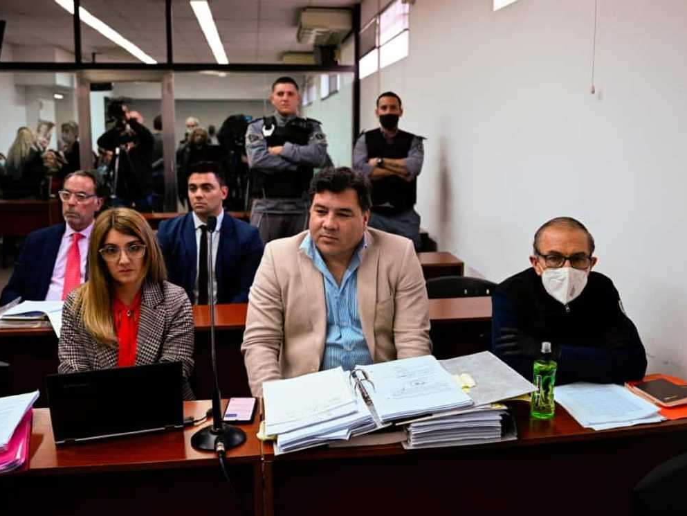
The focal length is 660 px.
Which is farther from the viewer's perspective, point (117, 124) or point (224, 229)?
point (117, 124)

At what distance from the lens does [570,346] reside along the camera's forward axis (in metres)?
2.01

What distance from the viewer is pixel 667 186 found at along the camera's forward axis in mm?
2299

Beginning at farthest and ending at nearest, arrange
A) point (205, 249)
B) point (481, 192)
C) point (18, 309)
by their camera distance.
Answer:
point (481, 192) → point (205, 249) → point (18, 309)

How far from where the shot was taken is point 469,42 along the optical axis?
4369 mm

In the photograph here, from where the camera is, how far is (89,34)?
24.5 ft

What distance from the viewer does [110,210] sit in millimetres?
2273

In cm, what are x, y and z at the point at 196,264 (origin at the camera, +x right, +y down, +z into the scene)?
(-71, 3, 322)

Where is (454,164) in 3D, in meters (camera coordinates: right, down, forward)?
(0.82, -0.68, 4.85)

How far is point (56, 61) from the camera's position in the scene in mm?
7469

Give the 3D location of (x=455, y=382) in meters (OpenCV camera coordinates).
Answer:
(0.28, 0.32, 1.68)

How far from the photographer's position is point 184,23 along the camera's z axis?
7844mm

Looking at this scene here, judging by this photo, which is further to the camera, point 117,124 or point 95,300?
point 117,124

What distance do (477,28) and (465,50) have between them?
0.80 ft

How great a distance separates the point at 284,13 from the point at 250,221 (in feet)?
13.8

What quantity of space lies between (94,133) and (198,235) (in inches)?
199

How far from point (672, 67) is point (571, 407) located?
4.15 feet

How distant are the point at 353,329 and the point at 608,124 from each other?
137cm

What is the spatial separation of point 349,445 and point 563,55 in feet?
7.35

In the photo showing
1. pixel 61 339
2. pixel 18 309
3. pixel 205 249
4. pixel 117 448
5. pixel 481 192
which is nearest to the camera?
pixel 117 448

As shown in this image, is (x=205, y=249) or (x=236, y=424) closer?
(x=236, y=424)

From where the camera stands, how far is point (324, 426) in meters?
1.52

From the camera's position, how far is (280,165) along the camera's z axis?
4506 mm
